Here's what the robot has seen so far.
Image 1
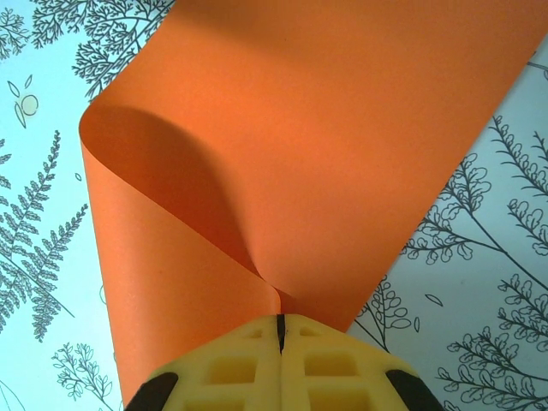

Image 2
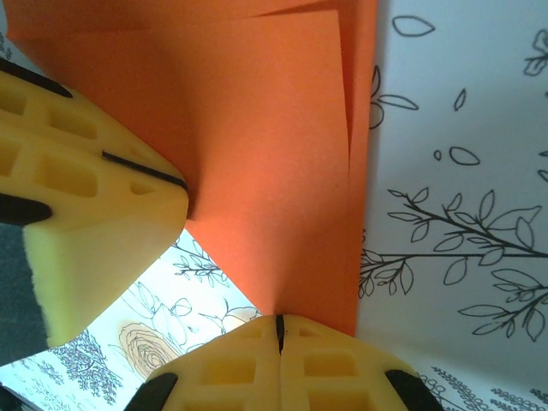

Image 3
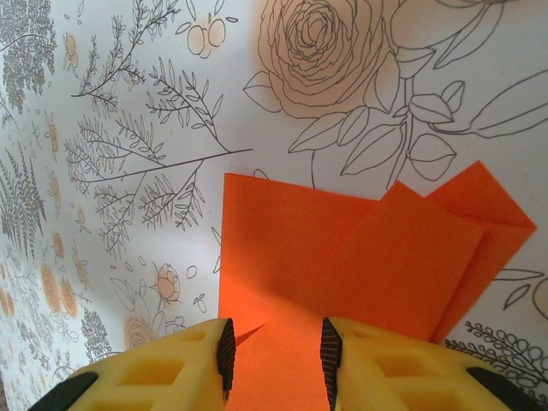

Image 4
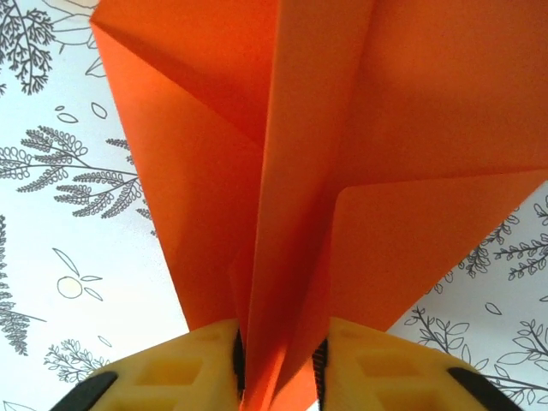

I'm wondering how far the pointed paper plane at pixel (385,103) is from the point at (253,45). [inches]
approximately 1.4 inches
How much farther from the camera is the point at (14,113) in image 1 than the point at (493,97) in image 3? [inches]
2.3 inches
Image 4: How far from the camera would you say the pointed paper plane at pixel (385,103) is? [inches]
approximately 3.3 inches
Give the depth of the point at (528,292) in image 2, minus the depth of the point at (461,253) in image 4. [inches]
-1.0 inches
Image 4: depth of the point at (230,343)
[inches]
approximately 2.9 inches
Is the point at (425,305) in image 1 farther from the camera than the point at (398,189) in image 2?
yep
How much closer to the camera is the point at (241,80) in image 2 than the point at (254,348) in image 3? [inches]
1.6 inches
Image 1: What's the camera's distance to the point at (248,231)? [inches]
approximately 3.8 inches
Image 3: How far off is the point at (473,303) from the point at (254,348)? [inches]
approximately 2.7 inches
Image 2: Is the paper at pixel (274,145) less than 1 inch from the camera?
nope
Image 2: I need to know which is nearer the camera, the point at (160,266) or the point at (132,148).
the point at (132,148)
